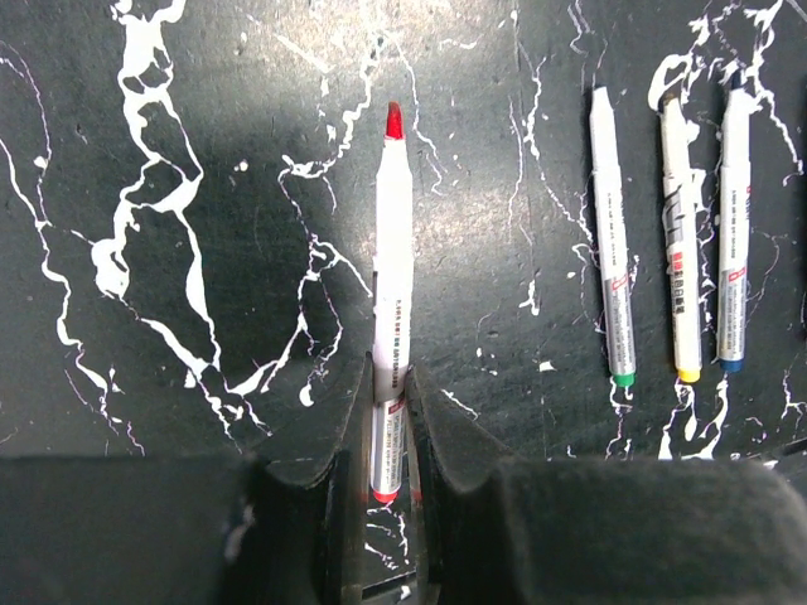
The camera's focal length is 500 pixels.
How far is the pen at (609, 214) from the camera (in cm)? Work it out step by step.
Physical span ≈ 12.7 cm
Endpoints: (599, 87), (624, 386)
Span in the image = √((624 − 599)² + (386 − 87)²) = 300 px
Depth = focal length × physical span ÷ span in the image = 500 × 12.7 ÷ 300 = 21.2 cm
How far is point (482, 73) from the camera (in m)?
0.17
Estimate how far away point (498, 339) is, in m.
0.21
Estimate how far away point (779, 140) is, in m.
0.21
